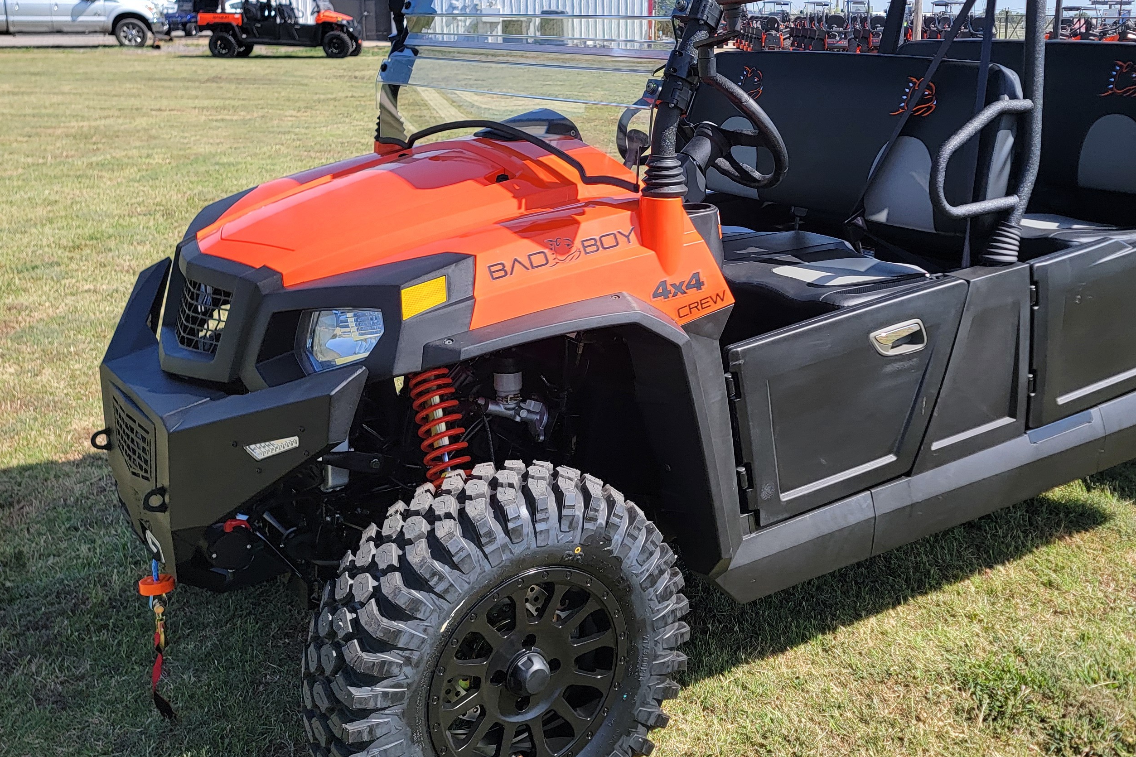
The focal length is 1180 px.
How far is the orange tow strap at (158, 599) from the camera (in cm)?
258.6
